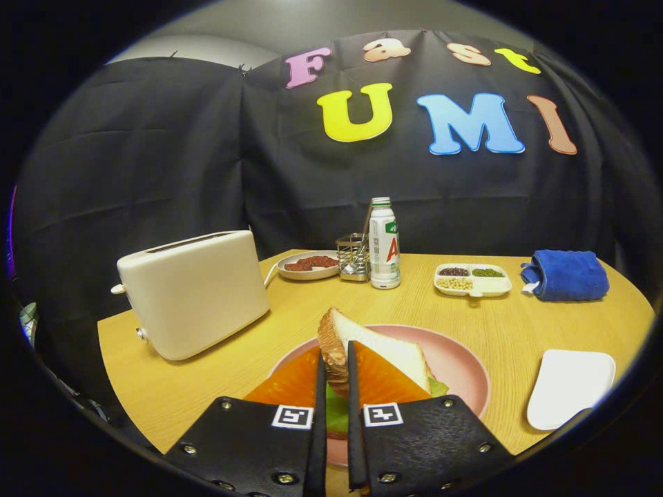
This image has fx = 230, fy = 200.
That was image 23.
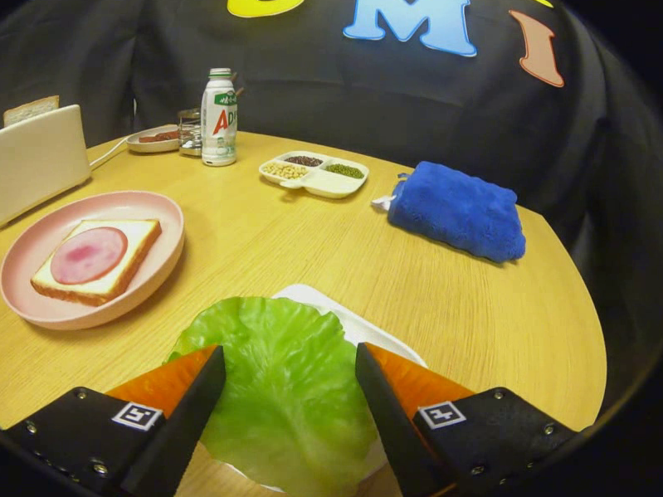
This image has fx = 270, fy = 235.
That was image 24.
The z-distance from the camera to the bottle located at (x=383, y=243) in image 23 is 42.8 cm.
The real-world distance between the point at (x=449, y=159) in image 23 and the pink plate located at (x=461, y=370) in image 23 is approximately 72.3 cm.
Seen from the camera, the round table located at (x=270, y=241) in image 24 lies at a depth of 29.4 cm.
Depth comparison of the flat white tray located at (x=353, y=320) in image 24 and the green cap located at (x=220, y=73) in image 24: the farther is the green cap.
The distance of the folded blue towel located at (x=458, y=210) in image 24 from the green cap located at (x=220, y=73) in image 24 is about 44.4 cm.
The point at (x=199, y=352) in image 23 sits 26.0 cm from the camera.
